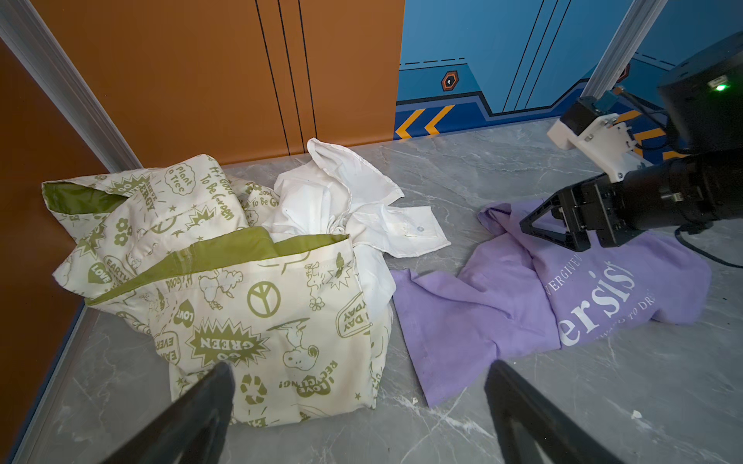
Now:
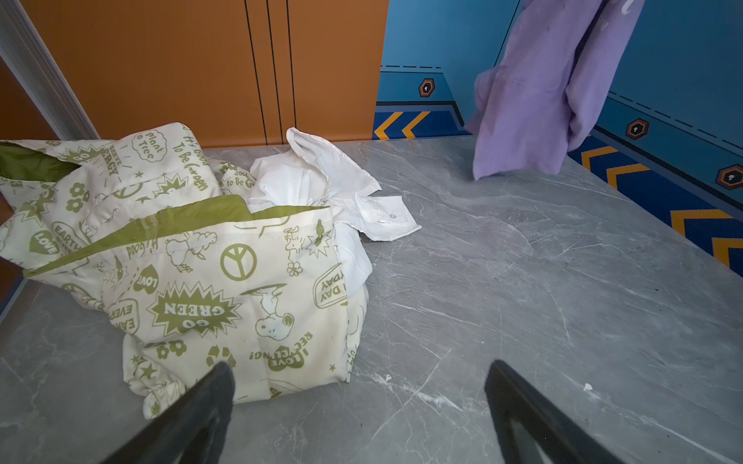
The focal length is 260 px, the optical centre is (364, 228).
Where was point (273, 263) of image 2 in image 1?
[296, 299]
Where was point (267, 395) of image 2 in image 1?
[297, 419]
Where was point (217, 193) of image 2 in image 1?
[243, 221]
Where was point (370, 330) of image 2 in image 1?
[396, 350]
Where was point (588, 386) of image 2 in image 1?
[636, 414]
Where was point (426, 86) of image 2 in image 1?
[449, 79]
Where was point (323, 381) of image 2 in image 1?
[350, 408]
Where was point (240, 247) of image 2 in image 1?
[265, 285]
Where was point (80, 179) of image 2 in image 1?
[124, 214]
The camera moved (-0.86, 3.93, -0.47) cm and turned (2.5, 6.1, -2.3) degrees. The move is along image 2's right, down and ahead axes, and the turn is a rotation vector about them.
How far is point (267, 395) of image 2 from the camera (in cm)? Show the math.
Same point in image 1: (297, 419)
Lens distortion: small, but non-square pixels can throw off triangulation
Depth ≈ 26.3 cm
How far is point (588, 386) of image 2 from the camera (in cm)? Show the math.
Same point in image 1: (636, 414)
Lens distortion: small, but non-square pixels can throw off triangulation
Depth ≈ 31.9 cm
